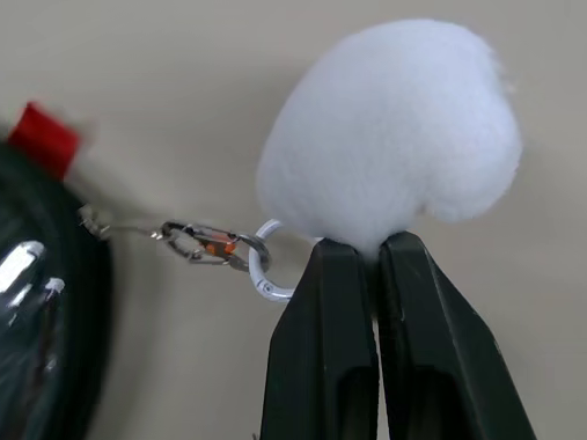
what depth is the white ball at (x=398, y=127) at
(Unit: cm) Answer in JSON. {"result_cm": 8.7}
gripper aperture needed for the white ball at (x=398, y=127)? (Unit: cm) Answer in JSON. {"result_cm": 5.6}
